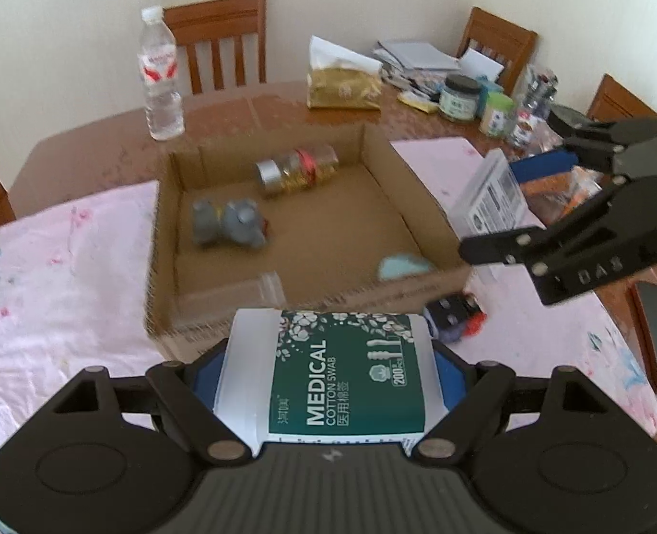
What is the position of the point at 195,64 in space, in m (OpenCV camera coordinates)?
(-0.463, -0.698, 1.032)

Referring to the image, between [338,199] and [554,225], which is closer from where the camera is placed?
[554,225]

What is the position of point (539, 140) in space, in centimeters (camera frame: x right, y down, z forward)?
(28.2, -16.9, 39.7)

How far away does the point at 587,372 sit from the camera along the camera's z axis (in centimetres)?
27.7

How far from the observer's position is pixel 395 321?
135mm

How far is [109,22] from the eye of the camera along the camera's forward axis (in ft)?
2.69

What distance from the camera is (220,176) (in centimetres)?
40.4

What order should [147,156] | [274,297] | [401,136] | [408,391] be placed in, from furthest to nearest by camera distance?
[401,136] > [147,156] > [274,297] > [408,391]

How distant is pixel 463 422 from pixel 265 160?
389 millimetres

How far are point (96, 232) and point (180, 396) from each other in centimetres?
38.3

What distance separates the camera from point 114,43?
887mm

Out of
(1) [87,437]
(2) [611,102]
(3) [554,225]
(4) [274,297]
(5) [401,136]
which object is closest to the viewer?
(1) [87,437]

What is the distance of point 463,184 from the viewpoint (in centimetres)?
45.5

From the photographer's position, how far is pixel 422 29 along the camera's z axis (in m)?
1.25

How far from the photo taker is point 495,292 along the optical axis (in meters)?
0.34

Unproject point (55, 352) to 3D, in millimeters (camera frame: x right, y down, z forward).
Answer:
(-262, 83, 262)

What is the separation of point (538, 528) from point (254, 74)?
136.9 centimetres

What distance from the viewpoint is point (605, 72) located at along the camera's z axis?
74.0 centimetres

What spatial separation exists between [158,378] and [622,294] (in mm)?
496

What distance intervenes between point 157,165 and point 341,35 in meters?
1.08

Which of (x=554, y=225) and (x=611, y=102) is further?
(x=611, y=102)

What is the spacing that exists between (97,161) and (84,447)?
568 mm

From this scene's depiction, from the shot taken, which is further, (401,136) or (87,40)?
(87,40)
